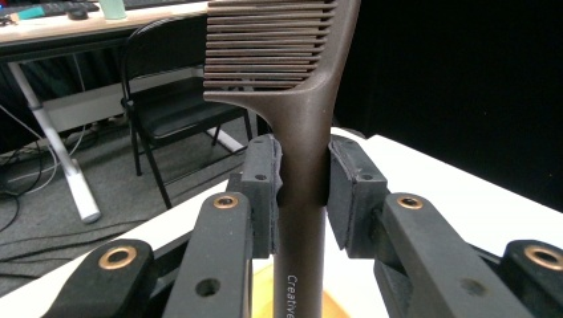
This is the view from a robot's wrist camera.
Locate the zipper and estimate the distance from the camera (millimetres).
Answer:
not in the image
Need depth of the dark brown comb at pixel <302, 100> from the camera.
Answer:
95 mm
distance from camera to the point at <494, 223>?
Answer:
355 mm
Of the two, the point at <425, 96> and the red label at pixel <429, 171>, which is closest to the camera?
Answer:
can't see any red label
